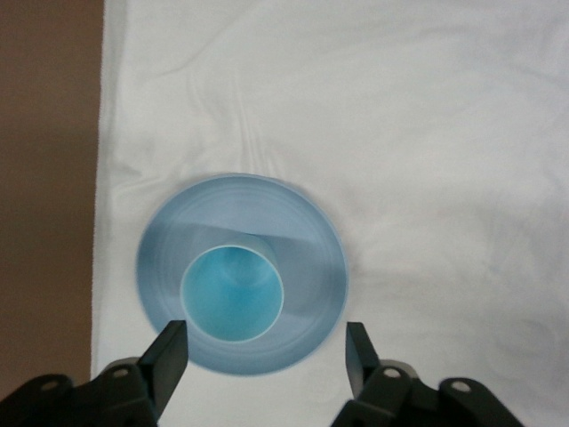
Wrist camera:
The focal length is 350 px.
### At what distance from the camera does the spot at pixel x=63, y=297 appear (centimetres)?
35.1 cm, roughly.

### Check if the spot at pixel x=331, y=390 is closer to camera than the spot at pixel x=501, y=162.
no

### how far away is the spot at pixel x=38, y=148 from the camera in this shot
[centimetres]
The spot at pixel x=38, y=148 sits about 32.1 cm away.

